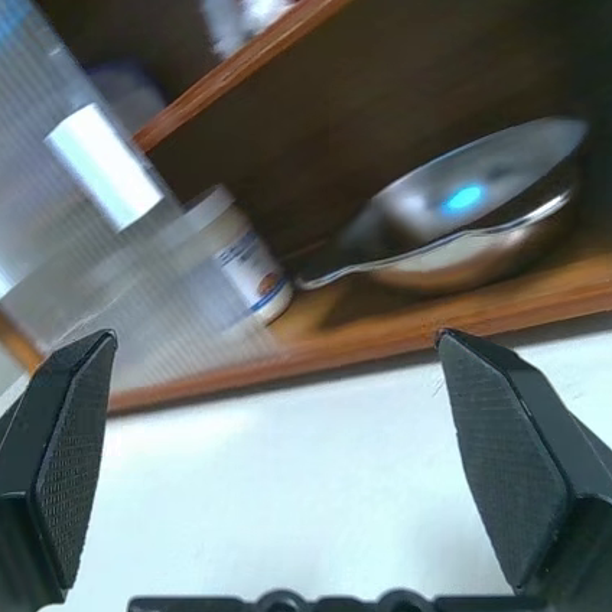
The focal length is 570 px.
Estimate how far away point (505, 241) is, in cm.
24.5
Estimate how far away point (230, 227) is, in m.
0.39
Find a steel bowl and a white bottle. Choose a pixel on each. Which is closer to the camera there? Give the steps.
Steel bowl: pixel (453, 246), depth ≈ 24.8 cm
White bottle: pixel (247, 263), depth ≈ 39.1 cm
Depths: 24.8 < 39.1
Closer: steel bowl
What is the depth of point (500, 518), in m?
0.09
